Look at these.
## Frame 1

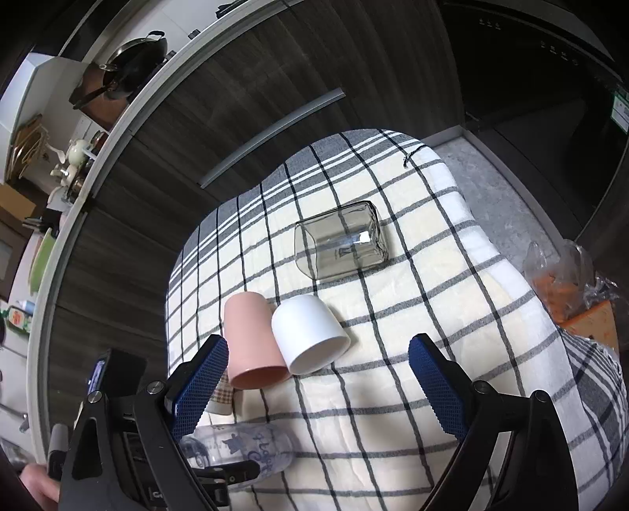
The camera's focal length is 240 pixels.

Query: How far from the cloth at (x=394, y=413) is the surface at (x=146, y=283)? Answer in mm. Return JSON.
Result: {"value_mm": 986}
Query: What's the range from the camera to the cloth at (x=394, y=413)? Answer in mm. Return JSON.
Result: {"value_mm": 200}
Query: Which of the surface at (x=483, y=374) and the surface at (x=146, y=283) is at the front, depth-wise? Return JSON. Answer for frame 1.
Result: {"value": "surface at (x=483, y=374)"}
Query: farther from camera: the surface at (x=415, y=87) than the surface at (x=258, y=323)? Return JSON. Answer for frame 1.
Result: {"value": true}
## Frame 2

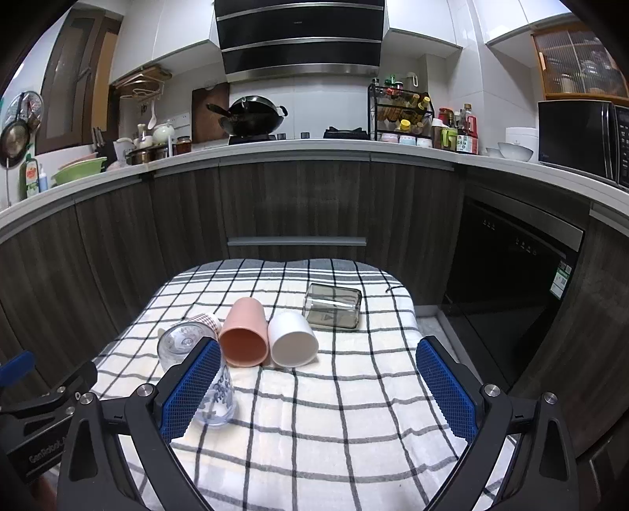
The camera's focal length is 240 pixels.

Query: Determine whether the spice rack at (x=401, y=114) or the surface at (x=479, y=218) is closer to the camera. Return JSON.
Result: {"value": "surface at (x=479, y=218)"}
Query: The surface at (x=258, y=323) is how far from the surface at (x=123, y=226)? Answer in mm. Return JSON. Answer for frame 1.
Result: {"value_mm": 945}
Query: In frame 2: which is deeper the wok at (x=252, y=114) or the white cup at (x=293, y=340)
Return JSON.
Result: {"value": "wok"}
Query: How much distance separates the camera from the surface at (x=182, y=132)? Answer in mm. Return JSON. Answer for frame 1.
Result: {"value_mm": 575}
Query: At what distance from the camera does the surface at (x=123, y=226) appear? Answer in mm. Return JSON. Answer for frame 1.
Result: {"value_mm": 770}
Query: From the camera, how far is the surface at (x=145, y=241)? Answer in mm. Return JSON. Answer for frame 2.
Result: {"value_mm": 892}
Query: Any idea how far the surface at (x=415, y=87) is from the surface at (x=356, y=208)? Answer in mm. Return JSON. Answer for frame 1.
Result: {"value_mm": 700}
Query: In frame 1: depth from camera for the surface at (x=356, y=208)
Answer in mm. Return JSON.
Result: {"value_mm": 250}
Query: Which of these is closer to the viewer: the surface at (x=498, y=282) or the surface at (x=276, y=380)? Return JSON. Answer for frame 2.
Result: {"value": "surface at (x=276, y=380)"}
